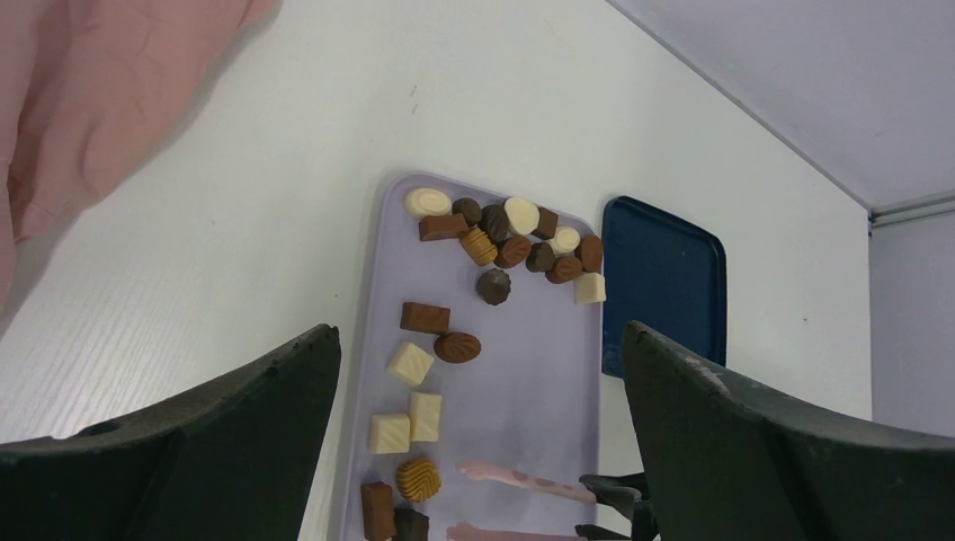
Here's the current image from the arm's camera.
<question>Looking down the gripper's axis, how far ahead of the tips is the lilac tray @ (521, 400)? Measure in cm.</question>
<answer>I'd say 9.5cm.</answer>
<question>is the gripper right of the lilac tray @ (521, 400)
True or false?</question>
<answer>false</answer>
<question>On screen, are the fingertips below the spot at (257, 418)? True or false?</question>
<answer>False.</answer>
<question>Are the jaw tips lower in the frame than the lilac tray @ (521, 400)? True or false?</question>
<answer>False.</answer>
